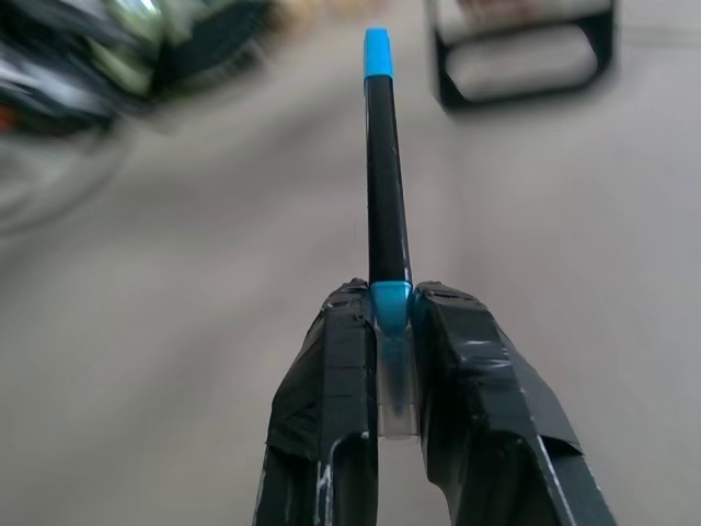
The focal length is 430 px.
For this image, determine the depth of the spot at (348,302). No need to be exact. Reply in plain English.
That's 84 millimetres.

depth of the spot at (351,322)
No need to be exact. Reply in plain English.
76 millimetres or so.

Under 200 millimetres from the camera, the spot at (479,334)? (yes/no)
yes

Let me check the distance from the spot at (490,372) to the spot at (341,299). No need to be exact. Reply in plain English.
It's about 33 millimetres.

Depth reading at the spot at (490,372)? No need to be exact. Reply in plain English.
Estimated at 62 millimetres.

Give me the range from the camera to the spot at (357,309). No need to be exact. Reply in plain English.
80 millimetres or so.

